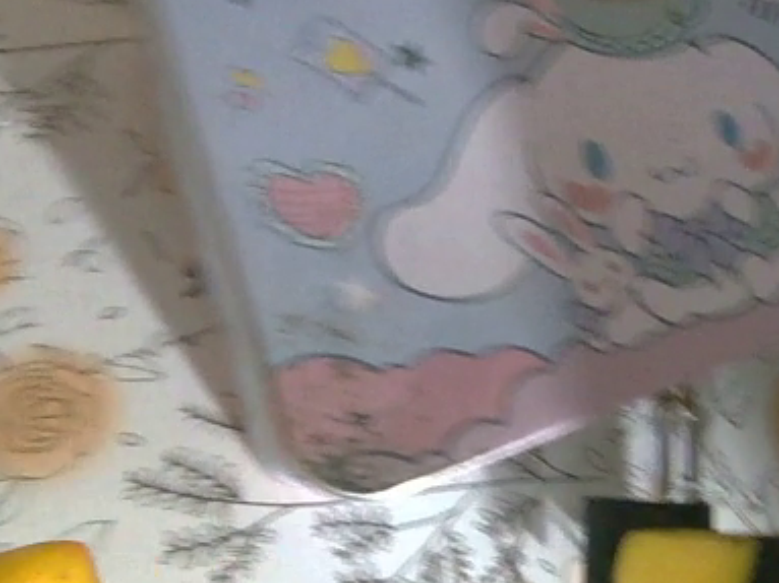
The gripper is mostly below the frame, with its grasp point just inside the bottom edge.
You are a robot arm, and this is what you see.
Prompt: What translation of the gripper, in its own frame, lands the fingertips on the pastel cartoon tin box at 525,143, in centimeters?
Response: right by 0.8, up by 3.1 and forward by 7.7

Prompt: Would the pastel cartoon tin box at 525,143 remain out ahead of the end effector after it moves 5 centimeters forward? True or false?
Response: true

